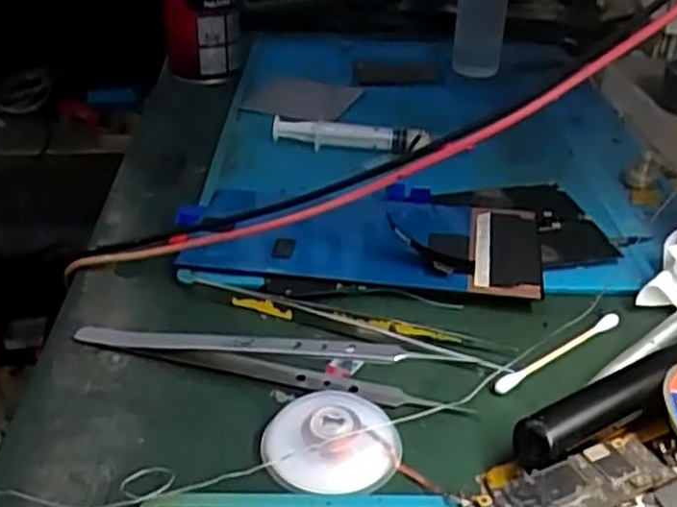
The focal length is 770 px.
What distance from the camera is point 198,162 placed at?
1.454ft

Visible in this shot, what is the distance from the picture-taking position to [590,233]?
0.369 meters

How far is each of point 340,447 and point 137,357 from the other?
92mm

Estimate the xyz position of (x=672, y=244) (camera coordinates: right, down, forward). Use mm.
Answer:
(142, -4, 328)

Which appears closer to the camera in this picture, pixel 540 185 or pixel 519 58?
pixel 540 185

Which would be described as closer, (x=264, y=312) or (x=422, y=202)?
(x=264, y=312)

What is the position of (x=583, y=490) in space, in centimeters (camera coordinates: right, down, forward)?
(7.3, 7.0, 22.8)

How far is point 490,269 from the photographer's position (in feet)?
1.176

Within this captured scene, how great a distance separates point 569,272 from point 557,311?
0.102 feet

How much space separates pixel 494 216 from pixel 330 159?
122mm

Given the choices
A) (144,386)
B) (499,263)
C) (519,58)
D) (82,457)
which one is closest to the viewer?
(82,457)

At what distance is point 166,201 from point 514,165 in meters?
0.190

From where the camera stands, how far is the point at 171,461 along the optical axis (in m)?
0.251

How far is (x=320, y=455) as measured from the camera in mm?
247

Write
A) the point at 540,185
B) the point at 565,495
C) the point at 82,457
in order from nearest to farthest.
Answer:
the point at 565,495 < the point at 82,457 < the point at 540,185

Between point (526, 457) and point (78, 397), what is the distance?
0.158 m

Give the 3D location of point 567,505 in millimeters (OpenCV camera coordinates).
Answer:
(67, 74, 224)

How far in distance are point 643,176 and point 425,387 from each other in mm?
205

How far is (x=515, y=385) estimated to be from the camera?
28.4cm

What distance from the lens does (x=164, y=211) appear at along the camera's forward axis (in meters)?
0.387

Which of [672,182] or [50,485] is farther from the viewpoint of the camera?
[672,182]

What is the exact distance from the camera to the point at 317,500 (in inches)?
9.27

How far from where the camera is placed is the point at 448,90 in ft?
1.858
